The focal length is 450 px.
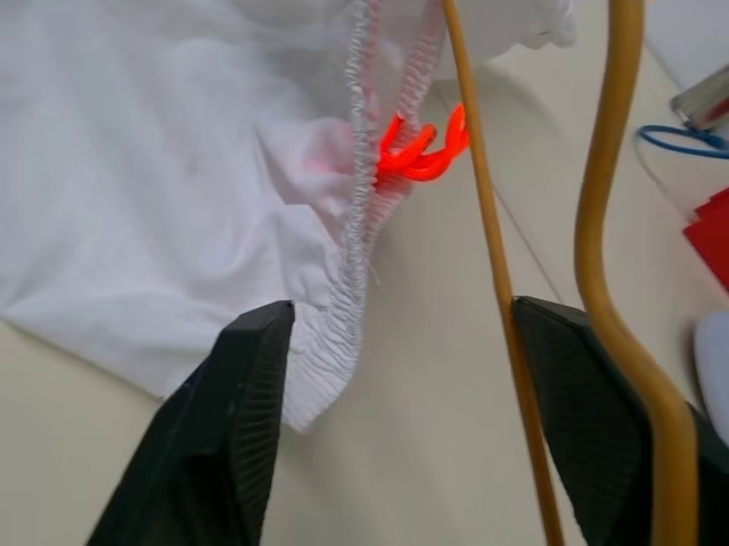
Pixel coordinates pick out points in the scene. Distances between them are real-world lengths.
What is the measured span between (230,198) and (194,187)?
17 mm

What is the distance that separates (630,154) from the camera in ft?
1.434

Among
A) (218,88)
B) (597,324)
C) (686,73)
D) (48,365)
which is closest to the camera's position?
(597,324)

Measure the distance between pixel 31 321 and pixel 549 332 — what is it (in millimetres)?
166

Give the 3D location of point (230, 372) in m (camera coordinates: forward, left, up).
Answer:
(0.067, 0.019, -0.015)

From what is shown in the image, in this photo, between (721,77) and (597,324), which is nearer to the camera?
(597,324)

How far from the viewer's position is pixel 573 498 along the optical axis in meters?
0.075

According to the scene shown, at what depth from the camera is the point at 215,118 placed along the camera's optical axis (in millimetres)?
219

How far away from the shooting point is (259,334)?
75 mm

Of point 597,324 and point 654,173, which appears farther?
point 654,173

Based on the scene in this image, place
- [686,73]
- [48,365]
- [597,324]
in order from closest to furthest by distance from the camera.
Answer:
[597,324] → [48,365] → [686,73]

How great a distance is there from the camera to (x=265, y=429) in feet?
0.238

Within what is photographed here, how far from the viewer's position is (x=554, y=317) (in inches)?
3.16

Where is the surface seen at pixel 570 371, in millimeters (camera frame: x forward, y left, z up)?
(73, -35, -16)

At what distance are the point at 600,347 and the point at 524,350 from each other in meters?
0.028

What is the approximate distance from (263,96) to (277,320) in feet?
0.619

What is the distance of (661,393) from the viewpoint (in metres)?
0.058

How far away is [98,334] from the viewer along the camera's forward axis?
15.9 cm

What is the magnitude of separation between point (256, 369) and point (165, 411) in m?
0.014

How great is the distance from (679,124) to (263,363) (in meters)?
0.619

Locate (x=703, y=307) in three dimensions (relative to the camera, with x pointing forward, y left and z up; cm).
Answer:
(37.2, -29.1, -2.8)

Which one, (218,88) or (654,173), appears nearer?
(218,88)

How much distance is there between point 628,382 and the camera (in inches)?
2.39
